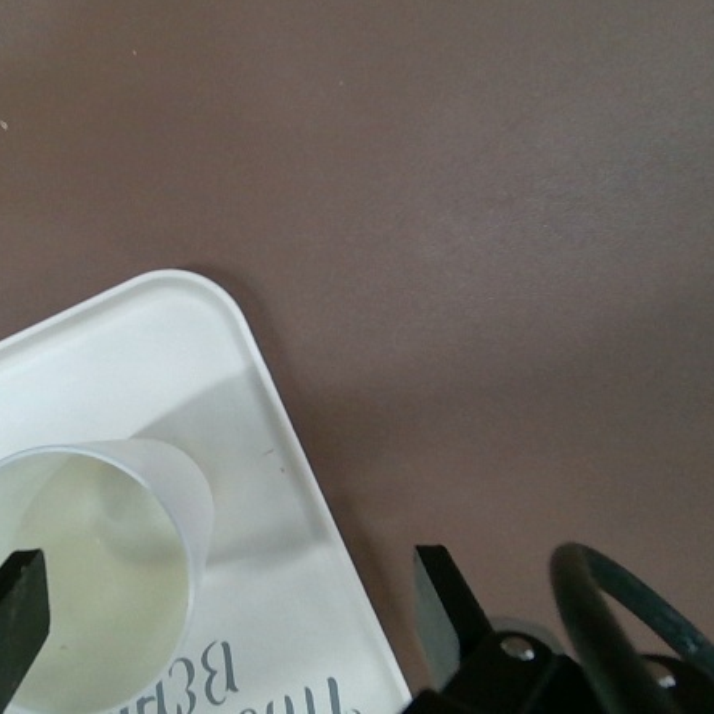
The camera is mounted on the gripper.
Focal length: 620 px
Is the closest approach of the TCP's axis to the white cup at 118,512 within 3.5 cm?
Nope.
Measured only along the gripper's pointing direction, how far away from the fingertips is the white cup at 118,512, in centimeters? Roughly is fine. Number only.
9
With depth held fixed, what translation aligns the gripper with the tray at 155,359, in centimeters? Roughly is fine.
left: 4 and up: 4
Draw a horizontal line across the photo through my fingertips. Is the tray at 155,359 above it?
Yep.
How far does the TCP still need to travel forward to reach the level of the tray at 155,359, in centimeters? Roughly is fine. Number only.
10
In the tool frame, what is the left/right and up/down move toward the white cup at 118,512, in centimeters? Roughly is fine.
left: 5 and down: 3
